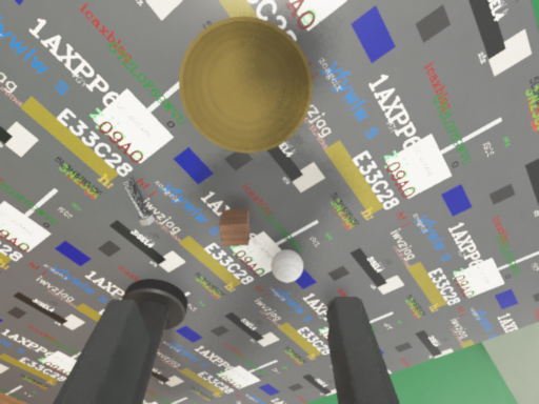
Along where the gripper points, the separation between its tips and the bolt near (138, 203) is 239 millimetres.
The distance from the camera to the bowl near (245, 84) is 302 millimetres.
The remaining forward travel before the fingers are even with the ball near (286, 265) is 213 millimetres.
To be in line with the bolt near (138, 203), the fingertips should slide 135 millimetres to the left.
